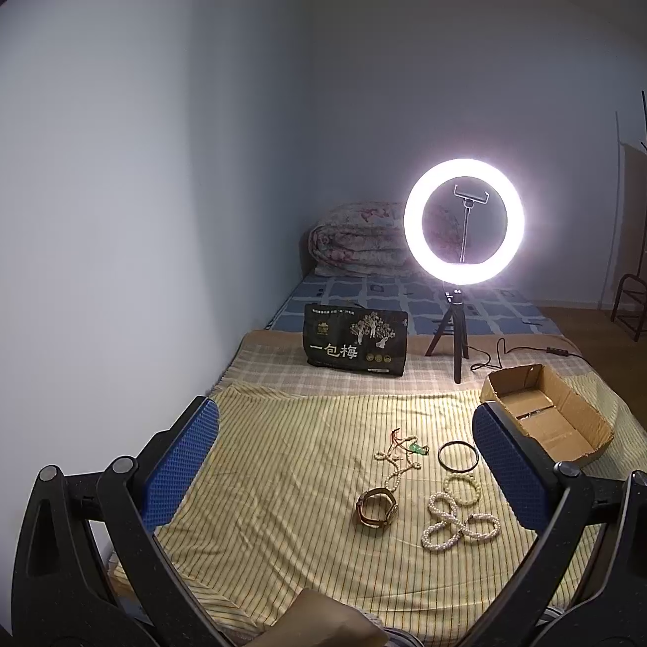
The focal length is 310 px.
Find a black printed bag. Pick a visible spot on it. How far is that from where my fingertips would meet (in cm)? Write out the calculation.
Where the fingertips would meet: pixel (341, 394), depth ≈ 13.1 cm
Black printed bag: pixel (356, 341), depth ≈ 68.8 cm
Ahead = object depth − fingertip depth = 68.8 − 13.1 = 55.7 cm
Right of the fingertips ≈ 3.2 cm
Down from the fingertips ≈ 2.6 cm
Distance = √(ahead² + right² + down²) = √(55.7² + 3.2² + 2.6²) = 55.9 cm
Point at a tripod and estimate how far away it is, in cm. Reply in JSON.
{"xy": [463, 221], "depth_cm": 58.1}
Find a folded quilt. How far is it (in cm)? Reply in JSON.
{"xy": [356, 239], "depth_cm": 136.4}
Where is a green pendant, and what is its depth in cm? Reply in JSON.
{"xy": [417, 449], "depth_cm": 47.7}
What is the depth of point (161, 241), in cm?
46.3
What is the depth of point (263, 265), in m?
0.949
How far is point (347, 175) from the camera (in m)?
1.723
